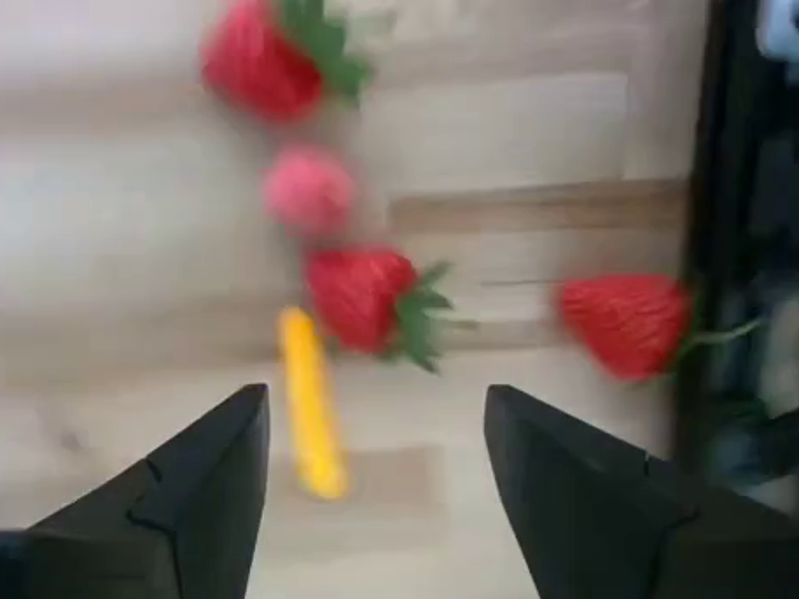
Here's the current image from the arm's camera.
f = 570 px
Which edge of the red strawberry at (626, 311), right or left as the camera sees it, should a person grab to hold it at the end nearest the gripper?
left
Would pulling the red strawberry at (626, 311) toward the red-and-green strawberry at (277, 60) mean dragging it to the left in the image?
yes
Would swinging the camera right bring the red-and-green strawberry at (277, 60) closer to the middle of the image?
no
